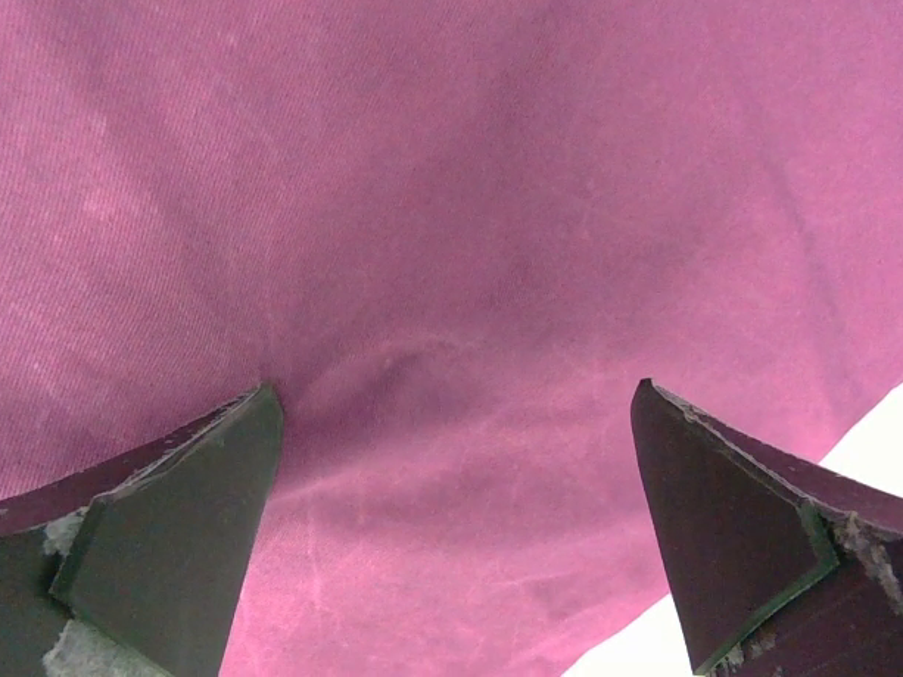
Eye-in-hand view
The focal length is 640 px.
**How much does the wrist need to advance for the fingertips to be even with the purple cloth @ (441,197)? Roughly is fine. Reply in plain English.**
Something like 3 cm.

